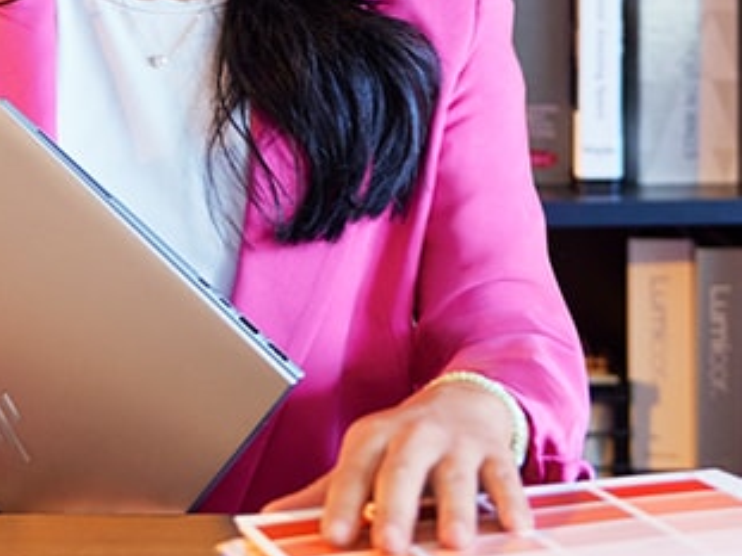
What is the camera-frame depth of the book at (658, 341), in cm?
240.0
